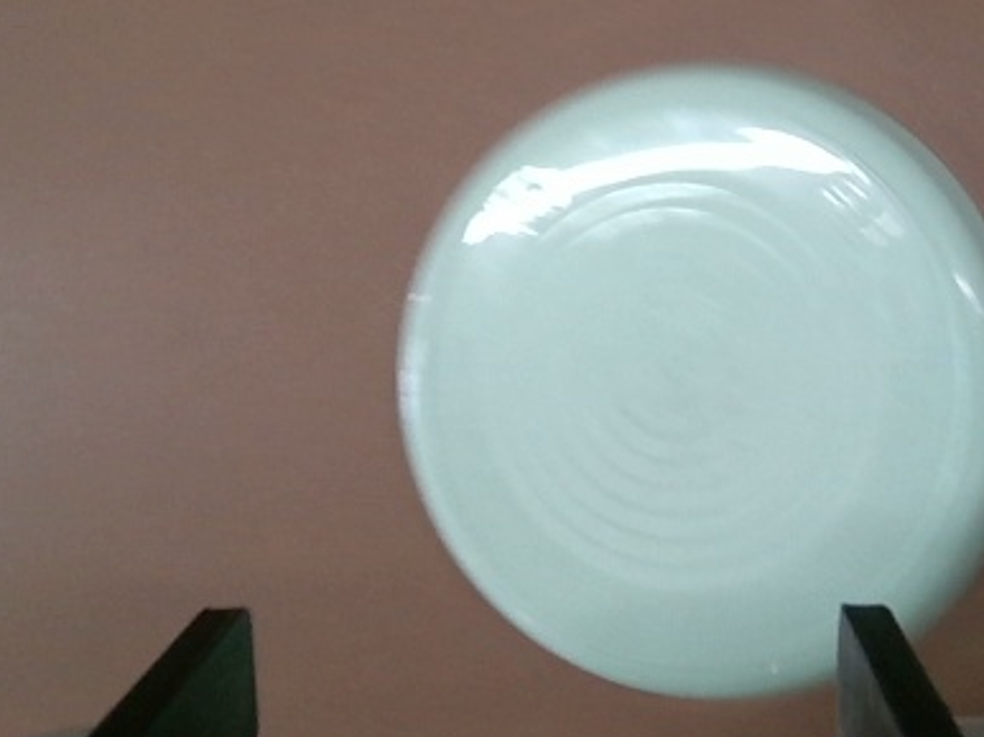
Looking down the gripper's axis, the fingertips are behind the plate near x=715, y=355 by 11 cm.
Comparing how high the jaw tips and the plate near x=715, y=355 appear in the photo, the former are lower.
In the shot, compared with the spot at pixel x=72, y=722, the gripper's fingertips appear higher.
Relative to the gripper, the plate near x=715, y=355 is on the right.
